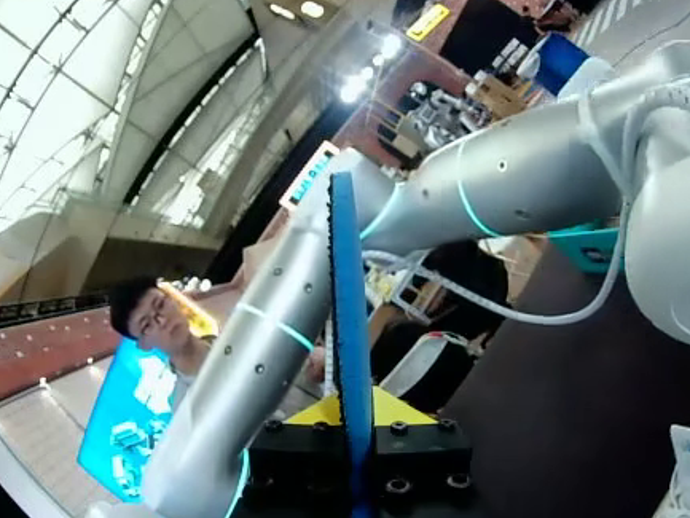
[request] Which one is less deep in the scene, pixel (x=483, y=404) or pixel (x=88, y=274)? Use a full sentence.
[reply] Comparing how far pixel (x=483, y=404) and pixel (x=88, y=274) are from the camera, the nearer is pixel (x=483, y=404).
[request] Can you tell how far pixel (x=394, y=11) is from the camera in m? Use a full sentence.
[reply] From the viewpoint of this photo, pixel (x=394, y=11) is 5.18 m away.
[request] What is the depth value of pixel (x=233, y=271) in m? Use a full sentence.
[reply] Pixel (x=233, y=271) has a depth from the camera of 7.30 m.
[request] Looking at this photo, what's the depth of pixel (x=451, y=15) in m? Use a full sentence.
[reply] The scene depth at pixel (x=451, y=15) is 4.93 m.
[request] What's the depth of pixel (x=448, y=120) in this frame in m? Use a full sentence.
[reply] The range from the camera to pixel (x=448, y=120) is 4.20 m.
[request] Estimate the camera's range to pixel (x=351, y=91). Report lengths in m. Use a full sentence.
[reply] Measured from the camera, pixel (x=351, y=91) is 6.27 m away.
